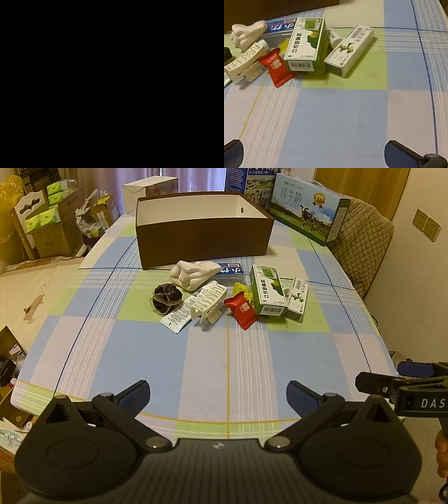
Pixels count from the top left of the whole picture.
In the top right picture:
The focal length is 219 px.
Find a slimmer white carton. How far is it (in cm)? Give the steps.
Location: (349, 51)
Endpoints: (340, 42), (359, 57)
Span in pixels = √((359 - 340)² + (57 - 42)²) = 24 px
Real span ≈ 4.5 cm
Distance = focal length × real span / span in pixels = 219 × 4.5 / 24 = 41.1 cm
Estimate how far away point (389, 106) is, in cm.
32.2
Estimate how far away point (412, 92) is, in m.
0.329
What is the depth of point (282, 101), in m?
0.366
